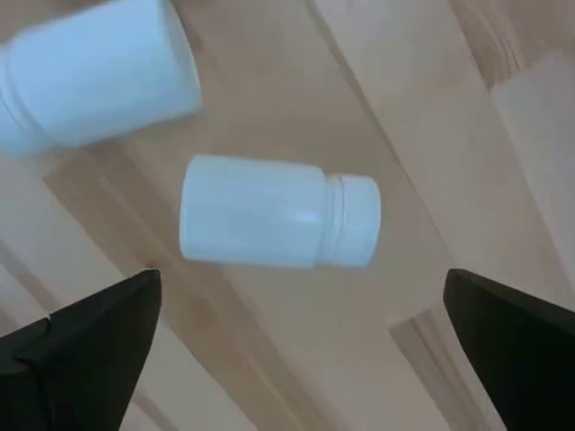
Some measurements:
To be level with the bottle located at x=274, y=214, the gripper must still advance 30 mm.
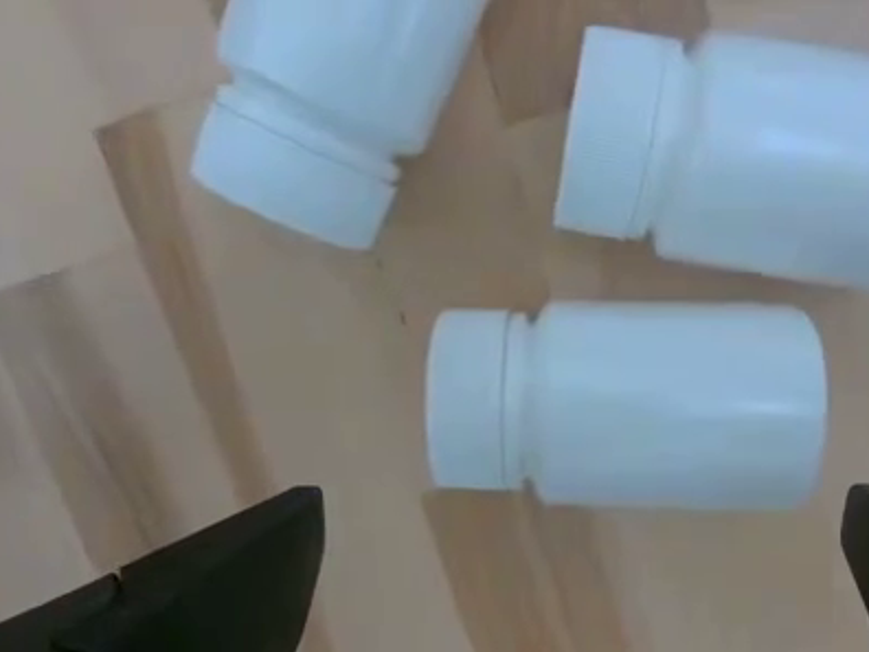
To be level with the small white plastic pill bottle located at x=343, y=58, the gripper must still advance 33 mm.
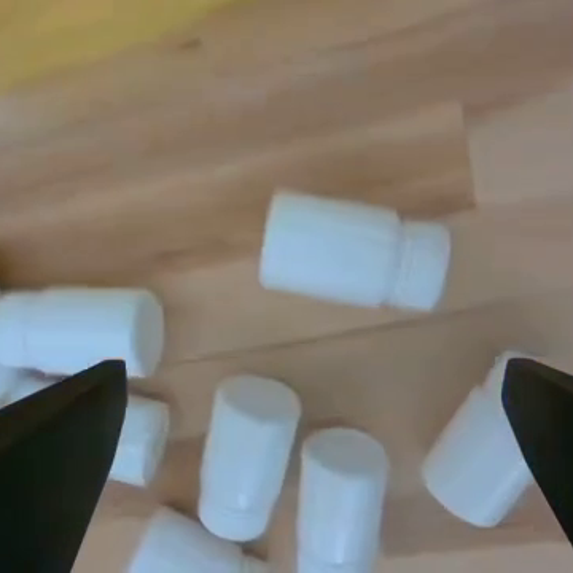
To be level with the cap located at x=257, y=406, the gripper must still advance 98 mm.
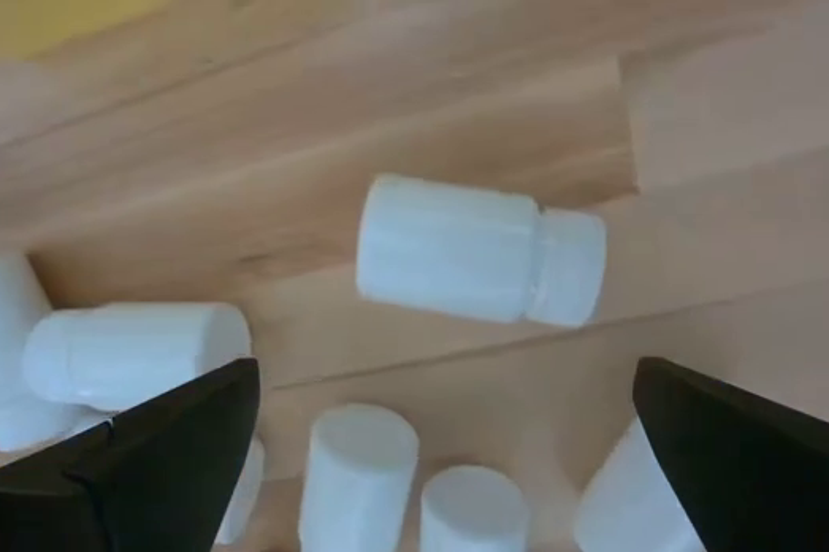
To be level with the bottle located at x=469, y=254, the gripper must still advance 45 mm.
